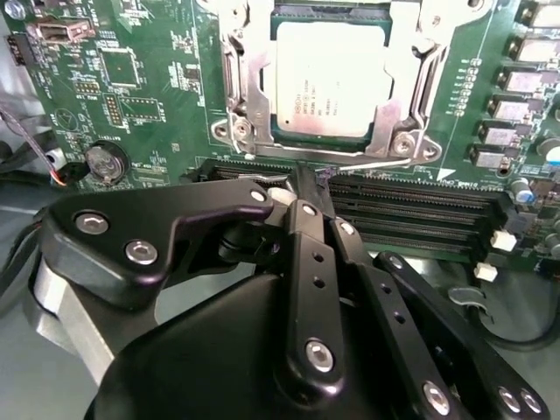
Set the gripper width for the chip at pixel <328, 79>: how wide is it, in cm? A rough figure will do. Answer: Roughly 4 centimeters
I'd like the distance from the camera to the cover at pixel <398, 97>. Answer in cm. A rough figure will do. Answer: Roughly 13 centimeters
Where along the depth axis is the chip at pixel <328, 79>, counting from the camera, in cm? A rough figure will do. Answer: Roughly 13 centimeters
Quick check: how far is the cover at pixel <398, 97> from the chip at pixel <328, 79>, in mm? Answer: Roughly 27 millimeters
